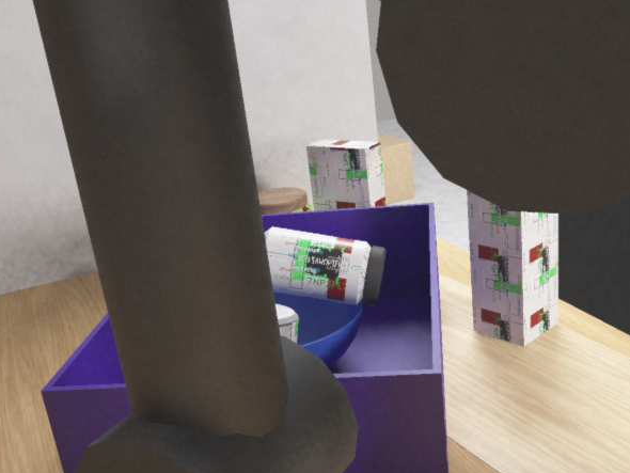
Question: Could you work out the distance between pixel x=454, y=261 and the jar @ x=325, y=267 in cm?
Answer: 35.1

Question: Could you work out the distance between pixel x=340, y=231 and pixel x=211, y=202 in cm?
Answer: 59.5

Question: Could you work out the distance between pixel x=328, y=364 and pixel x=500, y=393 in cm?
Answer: 16.6

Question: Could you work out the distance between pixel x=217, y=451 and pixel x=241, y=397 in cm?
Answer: 2.8

